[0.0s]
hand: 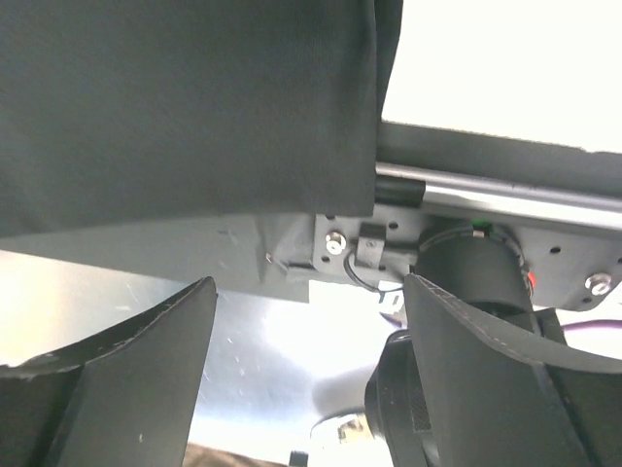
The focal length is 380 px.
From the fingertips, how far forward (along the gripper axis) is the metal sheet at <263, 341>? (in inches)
3.0in

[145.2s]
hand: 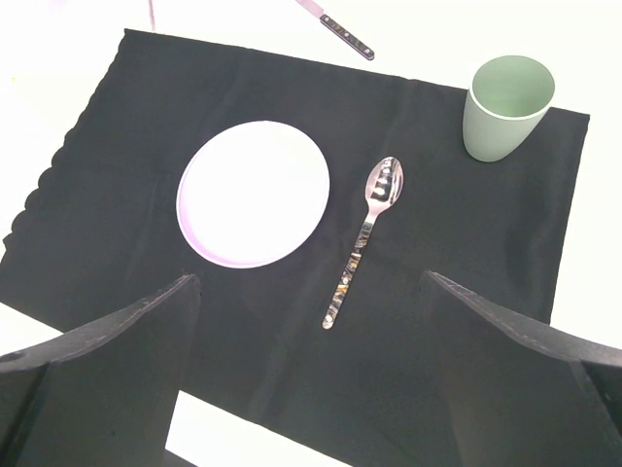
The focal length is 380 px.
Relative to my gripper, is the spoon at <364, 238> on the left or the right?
Right

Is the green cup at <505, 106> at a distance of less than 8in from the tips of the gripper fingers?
No

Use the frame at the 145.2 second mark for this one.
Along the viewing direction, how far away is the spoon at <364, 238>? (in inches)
17.4in

